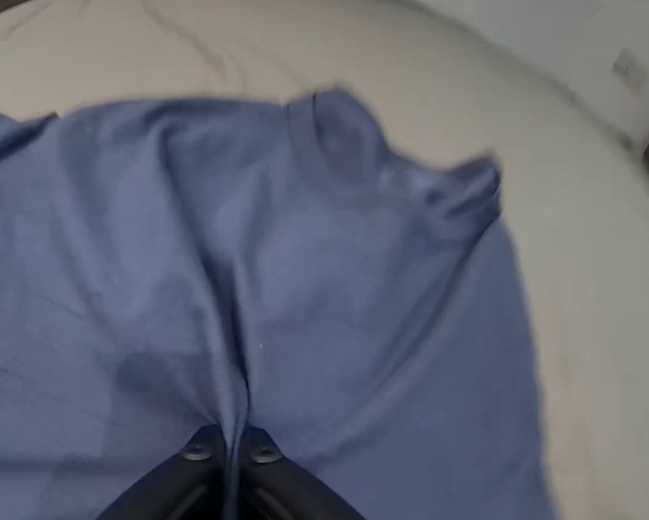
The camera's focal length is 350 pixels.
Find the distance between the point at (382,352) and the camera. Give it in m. 0.168 meters.
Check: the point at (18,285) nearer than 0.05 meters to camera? No.
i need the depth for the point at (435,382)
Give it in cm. 17.2 centimeters.
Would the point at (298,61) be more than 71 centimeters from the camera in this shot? No.
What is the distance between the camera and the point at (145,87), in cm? 24.5 centimeters.
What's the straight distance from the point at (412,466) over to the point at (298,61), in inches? 15.0 inches.
